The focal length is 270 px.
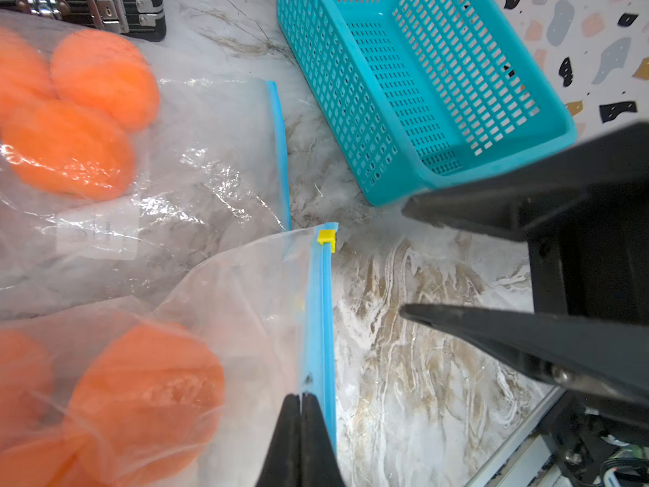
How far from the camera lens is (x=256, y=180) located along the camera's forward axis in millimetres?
274

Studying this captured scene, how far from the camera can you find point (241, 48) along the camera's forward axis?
32.4 centimetres

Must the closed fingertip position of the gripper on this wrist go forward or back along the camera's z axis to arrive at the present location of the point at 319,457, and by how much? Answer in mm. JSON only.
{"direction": "back", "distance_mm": 29}

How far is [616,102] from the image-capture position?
19.45 inches

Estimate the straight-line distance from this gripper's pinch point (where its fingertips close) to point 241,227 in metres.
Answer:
0.187

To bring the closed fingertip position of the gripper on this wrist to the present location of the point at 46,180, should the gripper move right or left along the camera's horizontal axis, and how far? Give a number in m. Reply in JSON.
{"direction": "left", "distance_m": 0.158}

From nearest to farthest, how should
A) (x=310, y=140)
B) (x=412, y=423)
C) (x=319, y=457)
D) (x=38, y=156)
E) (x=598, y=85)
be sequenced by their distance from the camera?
(x=319, y=457) < (x=38, y=156) < (x=412, y=423) < (x=310, y=140) < (x=598, y=85)

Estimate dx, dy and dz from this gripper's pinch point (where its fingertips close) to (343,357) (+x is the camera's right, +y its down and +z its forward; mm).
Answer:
(24, 46, 158)

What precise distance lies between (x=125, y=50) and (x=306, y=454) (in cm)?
27.3

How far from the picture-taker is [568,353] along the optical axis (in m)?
0.086

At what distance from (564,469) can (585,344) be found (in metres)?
0.350

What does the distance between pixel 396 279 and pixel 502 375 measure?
159 millimetres

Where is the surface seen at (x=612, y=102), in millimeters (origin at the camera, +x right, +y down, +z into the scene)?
(469, -216, 497)

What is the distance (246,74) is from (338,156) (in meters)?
0.138

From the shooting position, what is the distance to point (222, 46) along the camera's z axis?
1.027ft

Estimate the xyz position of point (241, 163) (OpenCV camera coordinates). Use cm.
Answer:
(-8.6, -7.5, 27.4)

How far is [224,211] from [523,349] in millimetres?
232

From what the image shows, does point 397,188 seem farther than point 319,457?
Yes

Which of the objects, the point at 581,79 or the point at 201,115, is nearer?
the point at 201,115

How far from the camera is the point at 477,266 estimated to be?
0.358 meters

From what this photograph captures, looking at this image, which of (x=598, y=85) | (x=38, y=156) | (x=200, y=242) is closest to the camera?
(x=38, y=156)

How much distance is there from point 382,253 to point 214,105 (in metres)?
0.233

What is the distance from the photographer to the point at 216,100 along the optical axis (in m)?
0.286

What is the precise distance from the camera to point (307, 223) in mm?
281

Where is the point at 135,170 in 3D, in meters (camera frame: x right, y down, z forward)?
(-0.149, -0.054, 0.205)

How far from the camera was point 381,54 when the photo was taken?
0.423 metres

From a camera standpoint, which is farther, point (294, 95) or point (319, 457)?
point (294, 95)
